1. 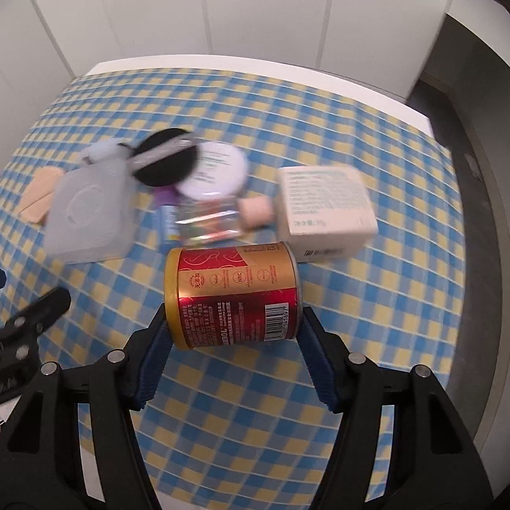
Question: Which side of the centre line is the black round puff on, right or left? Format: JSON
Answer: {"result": "left"}

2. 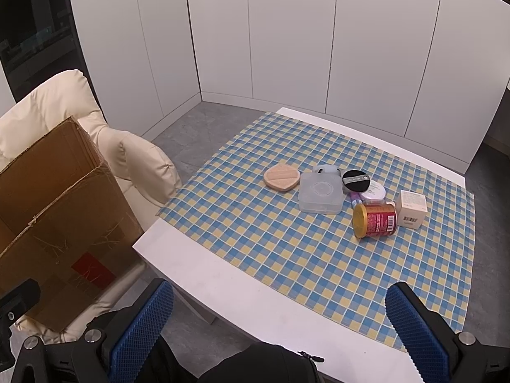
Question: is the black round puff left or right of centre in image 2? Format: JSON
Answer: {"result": "right"}

